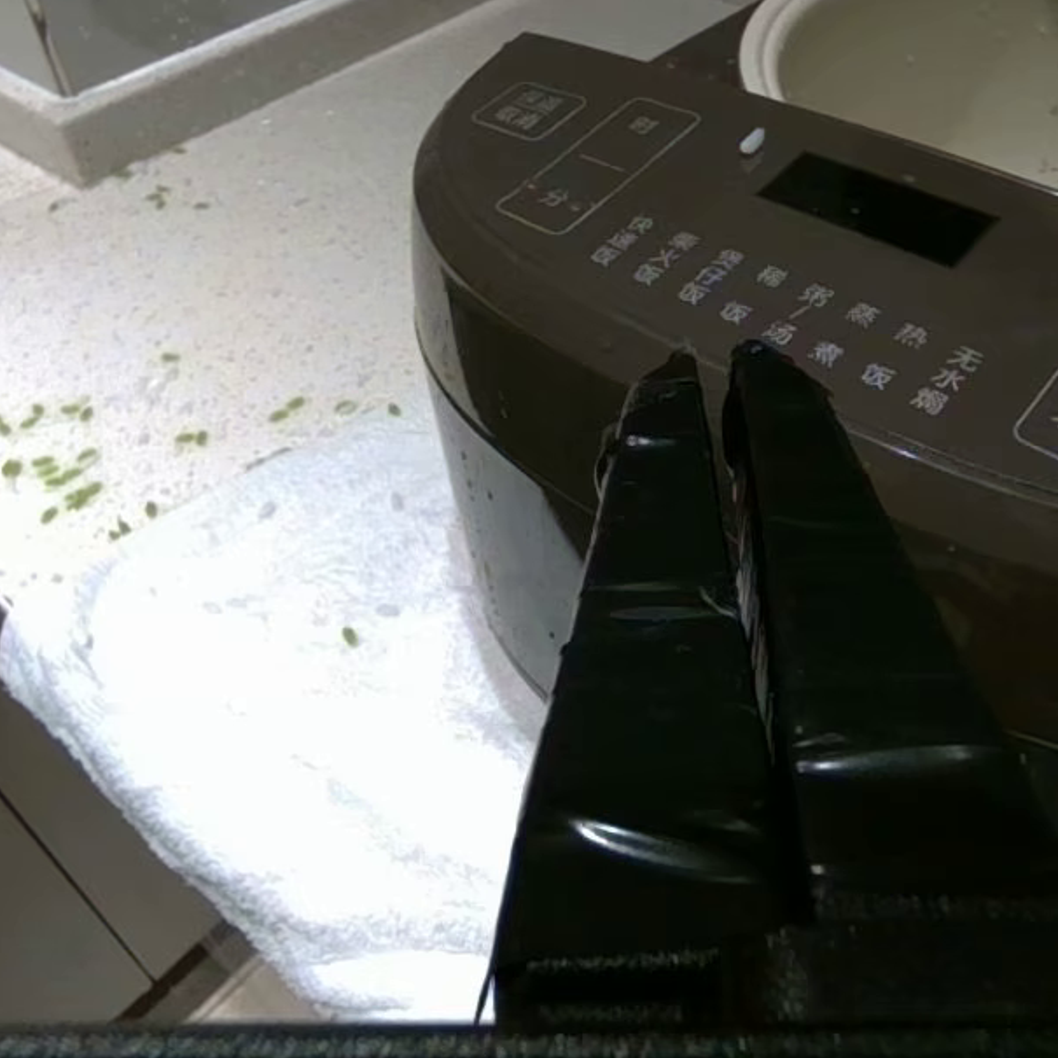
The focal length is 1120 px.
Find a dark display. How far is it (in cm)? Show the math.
Position in the image: (875, 207)
Edges: (779, 173), (973, 242)
Size in pixels = √((973 − 779)² + (242 − 173)²) = 206 px
Physical size ≈ 4.0 cm
Depth = focal length × physical size / size in pixels = 1120 × 4.0 / 206 = 21.7 cm
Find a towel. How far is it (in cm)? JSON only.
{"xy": [261, 670], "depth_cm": 36.6}
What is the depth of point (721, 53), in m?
0.338
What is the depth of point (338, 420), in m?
0.463
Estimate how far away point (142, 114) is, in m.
0.608
